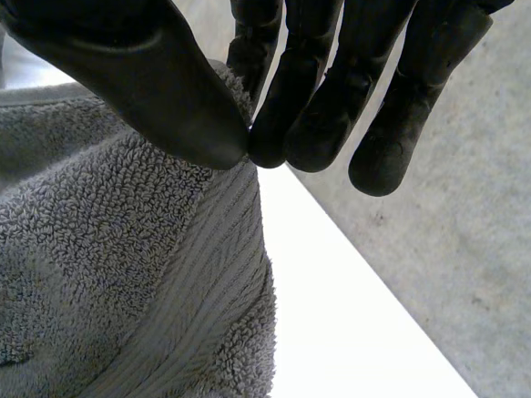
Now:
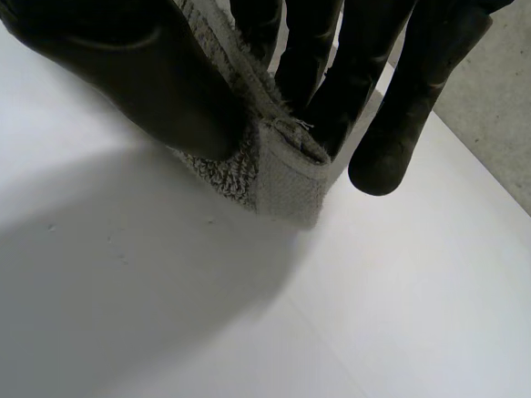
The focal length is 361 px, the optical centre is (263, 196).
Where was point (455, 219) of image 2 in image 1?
out of view
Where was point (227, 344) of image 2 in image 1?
out of view
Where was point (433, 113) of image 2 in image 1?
[388, 291]
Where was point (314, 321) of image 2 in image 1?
out of view
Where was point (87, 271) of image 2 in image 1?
out of view
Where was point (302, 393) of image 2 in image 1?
out of view
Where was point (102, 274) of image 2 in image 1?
out of view
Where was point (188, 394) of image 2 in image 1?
out of view
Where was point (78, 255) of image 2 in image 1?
out of view
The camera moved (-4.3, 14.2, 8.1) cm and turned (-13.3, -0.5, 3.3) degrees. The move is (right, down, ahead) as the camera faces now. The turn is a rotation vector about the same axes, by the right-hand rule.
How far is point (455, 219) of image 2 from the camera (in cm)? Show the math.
Same point in image 1: out of view, so can't triangulate
Estimated depth ~ 37.3 cm
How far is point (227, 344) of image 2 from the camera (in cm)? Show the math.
Same point in image 1: out of view, so can't triangulate
Estimated depth ~ 14.3 cm
